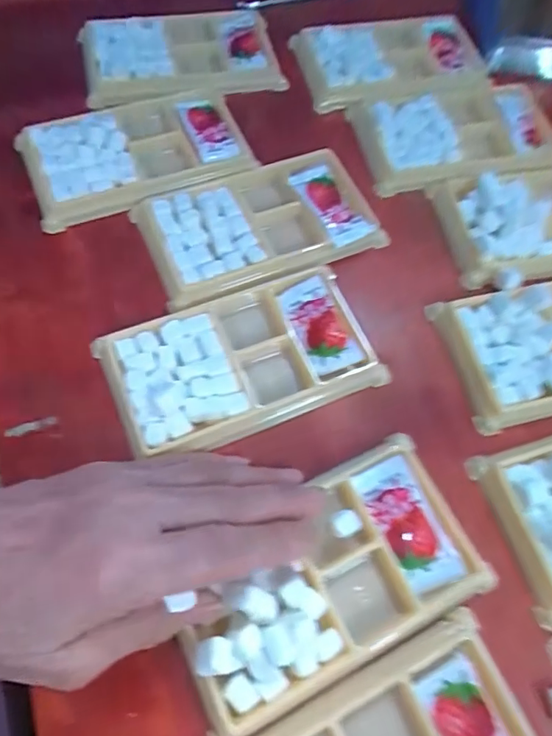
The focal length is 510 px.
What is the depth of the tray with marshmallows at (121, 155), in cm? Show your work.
Edge pixels: (32, 184), (233, 118)
Actual size: about 13.3 cm
Apparent size = sqrt((233 - 32)^2 + (184 - 118)^2) = 212 px
Depth = focal length * actual size / apparent size = 510 * 13.3 / 212 = 32.0 cm
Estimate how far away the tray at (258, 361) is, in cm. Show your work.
Edge pixels: (116, 406), (360, 325)
Actual size: about 13.3 cm
Apparent size = sqrt((360 - 116)^2 + (406 - 325)^2) = 257 px
Depth = focal length * actual size / apparent size = 510 * 13.3 / 257 = 26.4 cm
